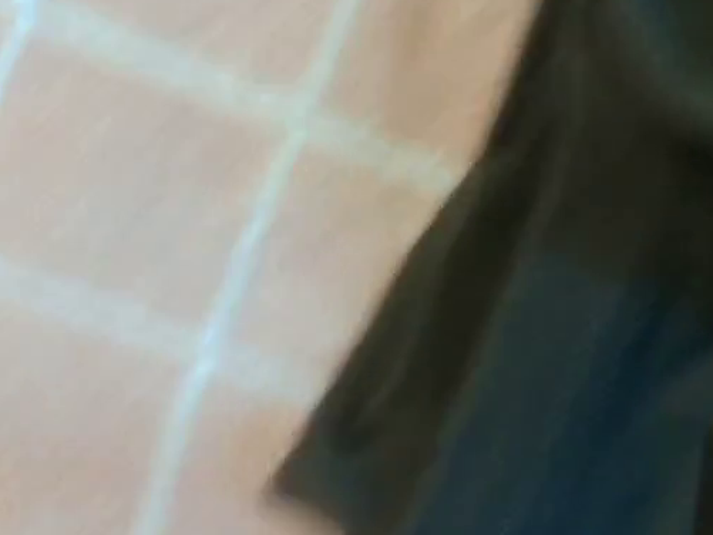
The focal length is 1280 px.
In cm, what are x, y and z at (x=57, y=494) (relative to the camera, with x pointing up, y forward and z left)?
(-3.7, 20.9, 4.8)

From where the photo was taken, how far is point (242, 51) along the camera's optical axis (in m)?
0.213

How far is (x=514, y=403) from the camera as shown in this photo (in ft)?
0.711

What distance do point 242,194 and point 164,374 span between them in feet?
0.107

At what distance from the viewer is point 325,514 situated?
0.720 ft

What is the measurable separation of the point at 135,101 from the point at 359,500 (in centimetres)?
7.6

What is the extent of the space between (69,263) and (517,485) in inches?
3.25

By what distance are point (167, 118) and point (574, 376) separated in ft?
0.264

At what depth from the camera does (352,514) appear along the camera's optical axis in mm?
219

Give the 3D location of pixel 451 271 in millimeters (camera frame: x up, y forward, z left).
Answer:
(-1, 221, -16)

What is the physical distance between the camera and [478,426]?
0.709 ft

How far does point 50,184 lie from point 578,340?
0.300 feet

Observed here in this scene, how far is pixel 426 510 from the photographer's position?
0.215 m

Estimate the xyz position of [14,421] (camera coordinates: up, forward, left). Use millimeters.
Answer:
(-25, 207, 55)

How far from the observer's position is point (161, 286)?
8.35 inches

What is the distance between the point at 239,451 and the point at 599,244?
0.070 m

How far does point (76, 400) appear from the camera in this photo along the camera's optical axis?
209 mm

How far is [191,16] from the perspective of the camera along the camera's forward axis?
211 mm
